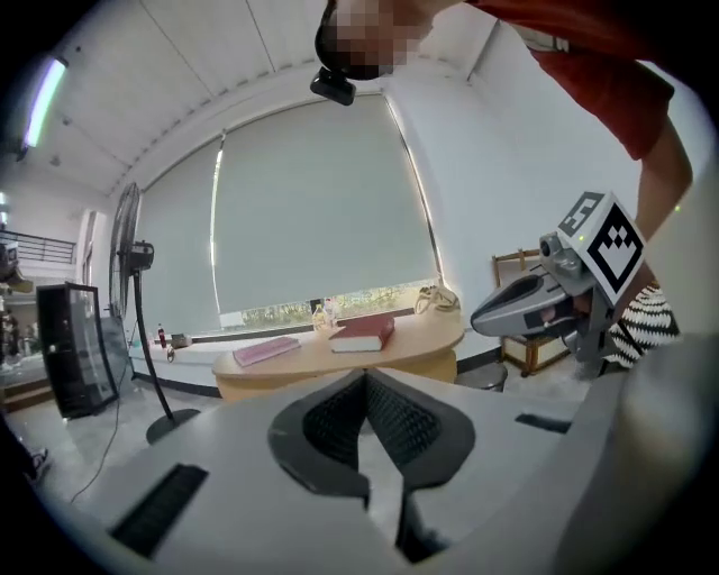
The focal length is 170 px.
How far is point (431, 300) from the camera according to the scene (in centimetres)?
91.8

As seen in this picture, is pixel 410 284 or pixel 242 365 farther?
pixel 410 284

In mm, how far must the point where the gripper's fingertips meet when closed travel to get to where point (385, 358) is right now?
382

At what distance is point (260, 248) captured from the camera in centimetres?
109.1

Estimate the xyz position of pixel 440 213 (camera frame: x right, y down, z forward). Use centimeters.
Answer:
(49.6, -47.7, 98.6)

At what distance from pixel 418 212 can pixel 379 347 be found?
102.2 centimetres

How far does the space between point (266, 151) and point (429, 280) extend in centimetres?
161.7

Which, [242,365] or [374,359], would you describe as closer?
[374,359]

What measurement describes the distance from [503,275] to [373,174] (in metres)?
1.159

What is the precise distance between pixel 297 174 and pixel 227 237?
2.320 feet

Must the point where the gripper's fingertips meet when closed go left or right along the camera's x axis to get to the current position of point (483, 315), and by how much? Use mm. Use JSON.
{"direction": "right", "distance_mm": 120}

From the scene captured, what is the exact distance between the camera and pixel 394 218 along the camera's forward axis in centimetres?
113.1

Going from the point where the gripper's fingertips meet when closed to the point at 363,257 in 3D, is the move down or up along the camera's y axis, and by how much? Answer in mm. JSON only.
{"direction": "up", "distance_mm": 260}

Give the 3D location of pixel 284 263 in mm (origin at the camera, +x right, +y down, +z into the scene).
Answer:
(-550, -172, 1114)

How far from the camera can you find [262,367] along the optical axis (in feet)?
1.626

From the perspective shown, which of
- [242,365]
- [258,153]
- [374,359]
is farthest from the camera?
[258,153]

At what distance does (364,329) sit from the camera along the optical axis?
0.606m

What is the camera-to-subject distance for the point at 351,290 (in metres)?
1.167

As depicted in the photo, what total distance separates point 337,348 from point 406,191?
1.141 metres

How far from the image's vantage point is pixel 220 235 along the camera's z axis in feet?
3.464

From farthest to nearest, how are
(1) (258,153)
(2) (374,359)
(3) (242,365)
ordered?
(1) (258,153) > (3) (242,365) > (2) (374,359)

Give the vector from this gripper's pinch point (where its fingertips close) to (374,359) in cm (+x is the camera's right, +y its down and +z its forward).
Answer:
(2.3, 15.3, 35.3)

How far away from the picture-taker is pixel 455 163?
916mm

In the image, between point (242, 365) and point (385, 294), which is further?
point (385, 294)

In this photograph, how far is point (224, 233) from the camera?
105.7 centimetres

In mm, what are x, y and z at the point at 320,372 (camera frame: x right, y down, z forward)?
(-121, 238, 441)

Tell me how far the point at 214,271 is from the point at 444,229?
171.4 cm
